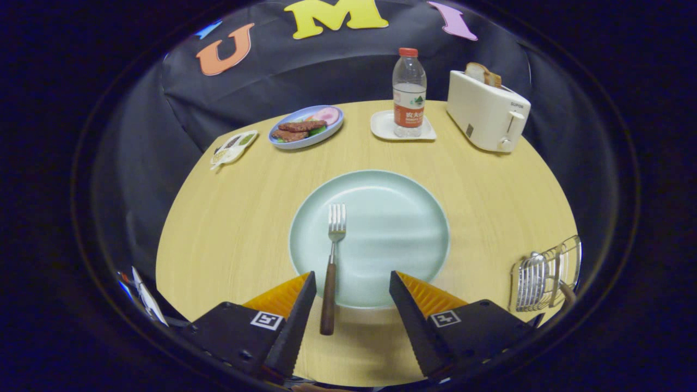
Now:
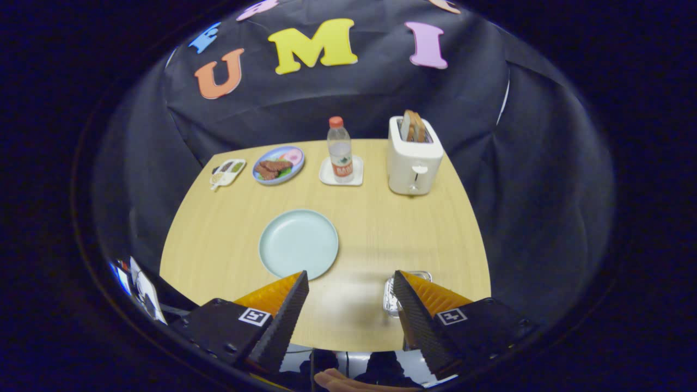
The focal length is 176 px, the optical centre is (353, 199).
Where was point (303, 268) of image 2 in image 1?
[385, 274]
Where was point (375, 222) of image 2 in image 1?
[475, 187]
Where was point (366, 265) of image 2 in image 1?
[485, 251]
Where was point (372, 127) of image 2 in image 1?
hidden
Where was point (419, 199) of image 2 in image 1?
[507, 158]
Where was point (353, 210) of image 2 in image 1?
[440, 172]
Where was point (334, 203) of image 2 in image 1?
[407, 164]
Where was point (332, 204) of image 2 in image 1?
[405, 164]
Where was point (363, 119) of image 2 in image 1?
hidden
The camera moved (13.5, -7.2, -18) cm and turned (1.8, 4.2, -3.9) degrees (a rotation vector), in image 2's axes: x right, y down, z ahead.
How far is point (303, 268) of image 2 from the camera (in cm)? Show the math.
In image 1: (385, 274)
Lens distortion: too large to triangulate
Depth by eye ≈ 36.9 cm
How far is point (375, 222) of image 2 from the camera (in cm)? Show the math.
In image 1: (475, 187)
Lens distortion: too large to triangulate
Depth by eye ≈ 44.4 cm
